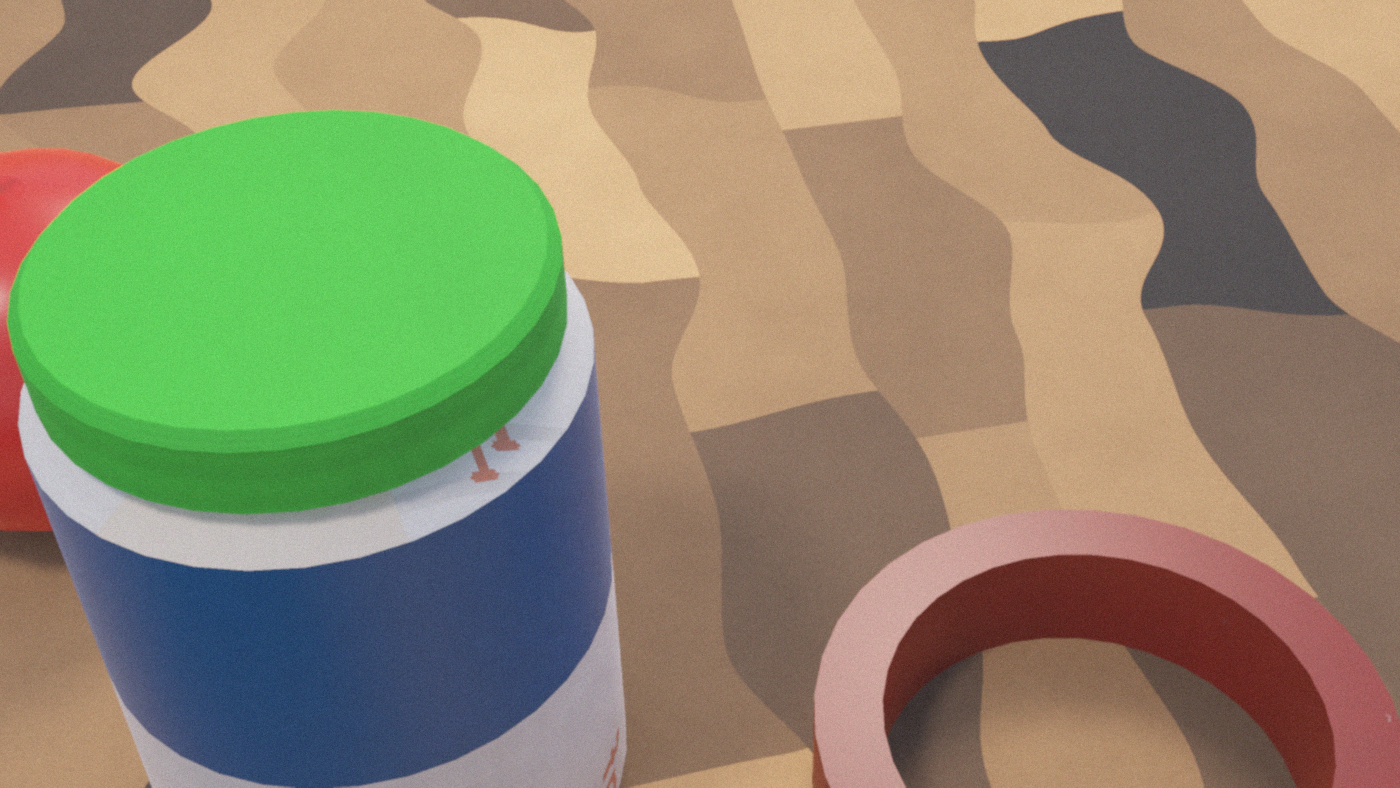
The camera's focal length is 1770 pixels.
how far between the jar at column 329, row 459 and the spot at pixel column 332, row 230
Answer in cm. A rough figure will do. approximately 4 centimeters
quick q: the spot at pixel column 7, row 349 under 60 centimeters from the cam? yes
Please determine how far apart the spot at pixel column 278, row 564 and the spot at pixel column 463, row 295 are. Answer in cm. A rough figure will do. approximately 4 centimeters
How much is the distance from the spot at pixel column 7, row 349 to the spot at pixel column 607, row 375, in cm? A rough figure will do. approximately 13 centimeters
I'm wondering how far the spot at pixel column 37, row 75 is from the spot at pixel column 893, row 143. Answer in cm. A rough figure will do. approximately 25 centimeters
